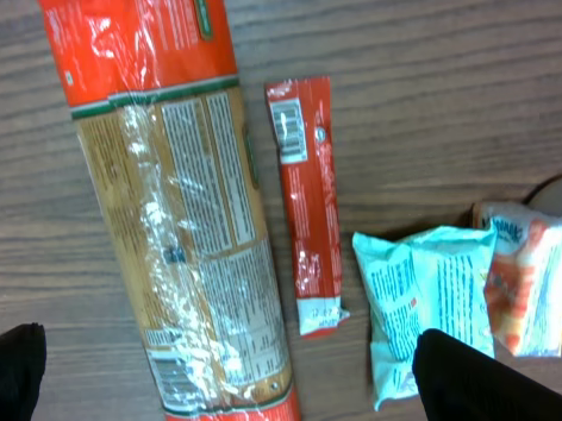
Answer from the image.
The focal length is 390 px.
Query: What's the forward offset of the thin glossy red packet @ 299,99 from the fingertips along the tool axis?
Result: 5.3 in
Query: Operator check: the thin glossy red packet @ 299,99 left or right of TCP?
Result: right
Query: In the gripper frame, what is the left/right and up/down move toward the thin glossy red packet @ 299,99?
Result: right by 1.4 in, up by 1.5 in
